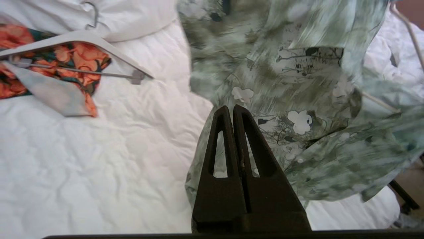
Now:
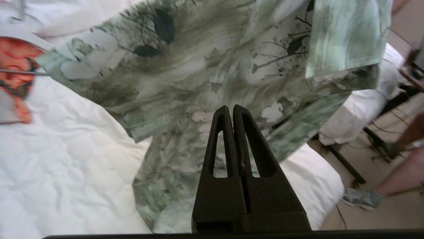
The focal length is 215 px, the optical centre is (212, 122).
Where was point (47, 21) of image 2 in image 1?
[114, 27]
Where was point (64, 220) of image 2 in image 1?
[122, 208]
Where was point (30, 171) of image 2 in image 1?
[95, 160]
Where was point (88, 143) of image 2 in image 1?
[143, 139]
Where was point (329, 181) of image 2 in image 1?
[383, 198]
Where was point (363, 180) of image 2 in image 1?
[416, 205]
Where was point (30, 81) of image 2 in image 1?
[97, 80]
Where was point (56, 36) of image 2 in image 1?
[120, 42]
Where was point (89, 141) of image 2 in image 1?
[145, 137]
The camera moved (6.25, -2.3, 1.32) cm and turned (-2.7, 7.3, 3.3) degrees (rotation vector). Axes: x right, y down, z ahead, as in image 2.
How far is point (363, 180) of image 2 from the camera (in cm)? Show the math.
In image 1: (416, 205)
Lens distortion: small
Without the rotation = (416, 205) rotated by (2.7, -7.3, -3.3) degrees = (370, 176)
Disparity in x = 370 − 363 = 7 px, too small to triangulate
Depth ≈ 148.1 cm
